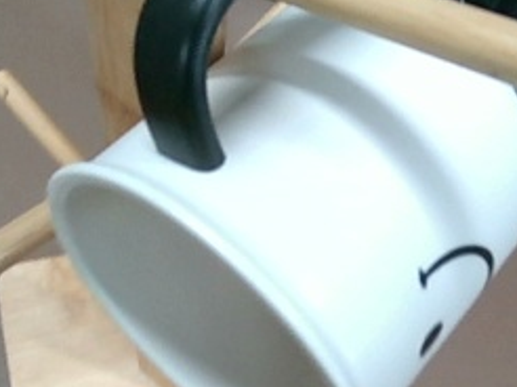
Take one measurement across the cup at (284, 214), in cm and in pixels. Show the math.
Actual size ~ 8.5 cm
Edge pixels: (128, 130), (466, 311)
Size in the image = sqrt((466 - 128)**2 + (311 - 130)**2) = 383 px
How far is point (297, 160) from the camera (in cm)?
16.2
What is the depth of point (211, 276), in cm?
20.9
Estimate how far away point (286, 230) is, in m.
0.155
